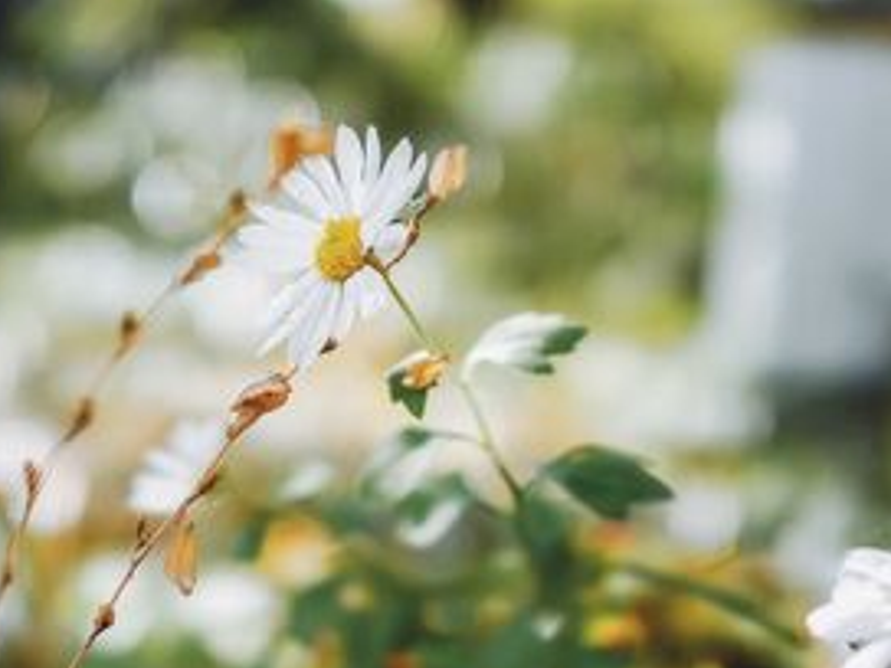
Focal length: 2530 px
The point at (x=335, y=260) has a depth from the camera of 50 cm.
The point at (x=434, y=627) has a depth from the camera of 66 cm.
The white daisy flower @ (x=332, y=240) has a depth from the camera of 51 cm.
